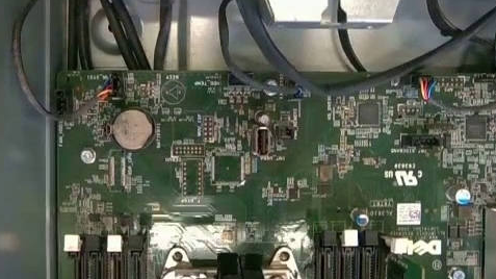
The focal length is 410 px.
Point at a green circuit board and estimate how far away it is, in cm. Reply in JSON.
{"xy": [242, 169], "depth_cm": 21.5}
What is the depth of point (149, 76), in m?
0.213
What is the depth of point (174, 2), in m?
0.227
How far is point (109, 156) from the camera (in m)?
0.213
